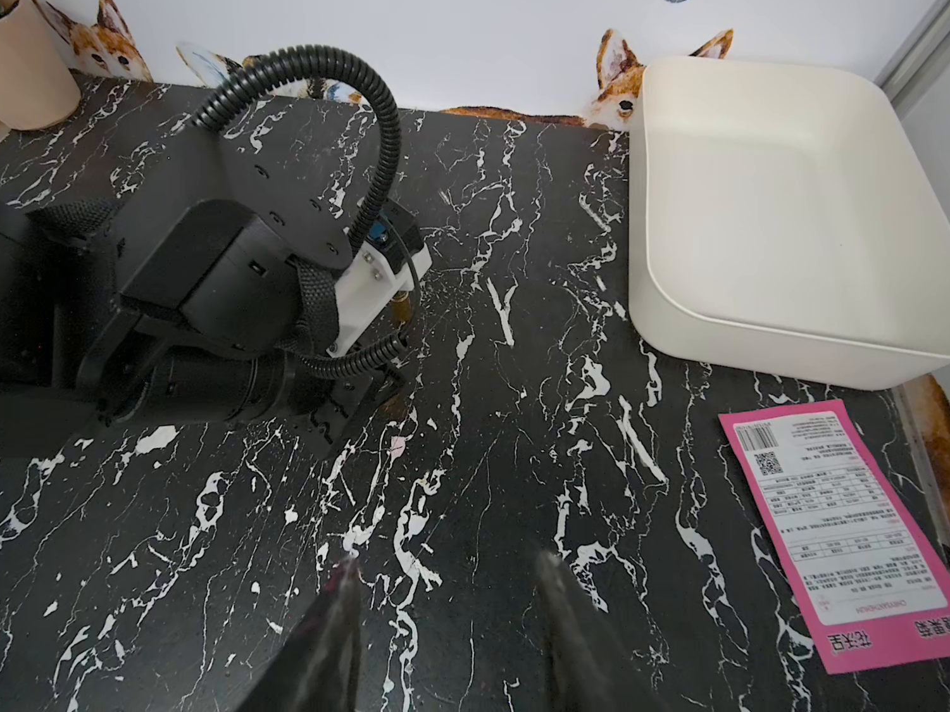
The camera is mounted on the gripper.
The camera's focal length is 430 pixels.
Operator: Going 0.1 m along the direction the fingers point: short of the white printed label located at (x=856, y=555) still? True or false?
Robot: true
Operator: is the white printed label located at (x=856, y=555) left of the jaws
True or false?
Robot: false
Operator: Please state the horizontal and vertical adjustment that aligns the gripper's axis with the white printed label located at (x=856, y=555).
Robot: right 0.300 m, down 0.189 m
